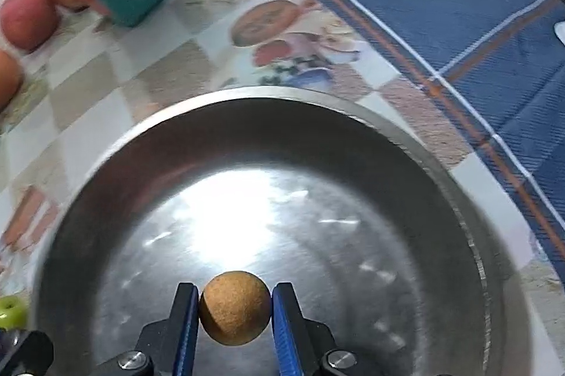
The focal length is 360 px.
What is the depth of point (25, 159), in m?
0.275
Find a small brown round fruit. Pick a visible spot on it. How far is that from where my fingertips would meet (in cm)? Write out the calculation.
Where the fingertips would meet: at (233, 300), depth ≈ 12.9 cm
Small brown round fruit: at (234, 316), depth ≈ 11.7 cm
Forward = object depth - fingertip depth = 11.7 - 12.9 = -1.2 cm
Right of the fingertips ≈ 0.0 cm
Down from the fingertips ≈ 0.2 cm
Total distance = sqrt(forward^2 + right^2 + down^2) = sqrt((-1.2)^2 + 0.0^2 + 0.2^2) = 1.2 cm
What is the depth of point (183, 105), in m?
0.184
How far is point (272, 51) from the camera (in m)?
0.215
